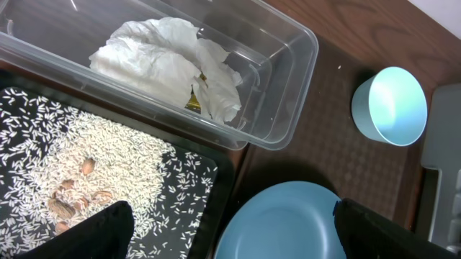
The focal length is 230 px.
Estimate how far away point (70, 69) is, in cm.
17.6
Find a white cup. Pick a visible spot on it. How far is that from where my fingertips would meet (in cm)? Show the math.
Where the fingertips would meet: pixel (229, 212), depth ~ 9.5 cm
White cup: pixel (390, 106), depth ~ 39.1 cm
Forward = object depth - fingertip depth = 39.1 - 9.5 = 29.6 cm
Right of the fingertips ~ 26.7 cm
Down from the fingertips ~ -7.3 cm
Distance = sqrt(forward**2 + right**2 + down**2) = sqrt(29.6**2 + 26.7**2 + (-7.3)**2) = 40.5 cm
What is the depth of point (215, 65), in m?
0.267
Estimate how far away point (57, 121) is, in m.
0.250
